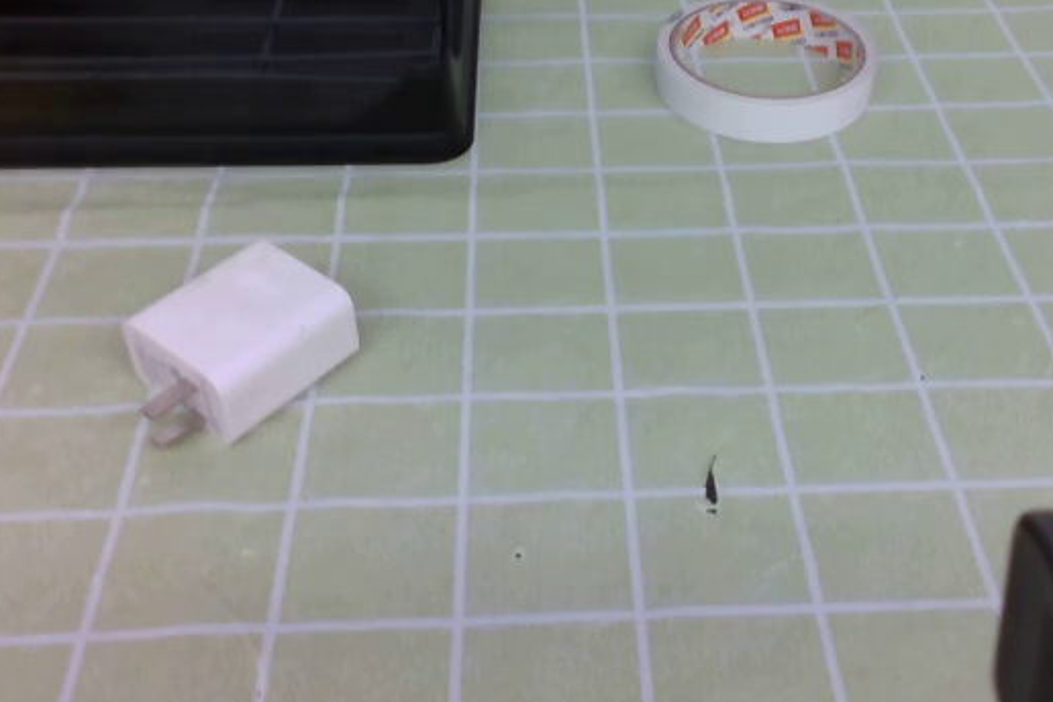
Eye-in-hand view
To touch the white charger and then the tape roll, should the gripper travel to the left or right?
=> Right.
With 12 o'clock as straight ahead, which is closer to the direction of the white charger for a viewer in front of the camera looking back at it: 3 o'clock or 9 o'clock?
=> 3 o'clock.
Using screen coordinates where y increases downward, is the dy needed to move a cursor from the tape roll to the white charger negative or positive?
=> Positive.
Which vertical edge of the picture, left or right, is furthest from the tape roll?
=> Left.
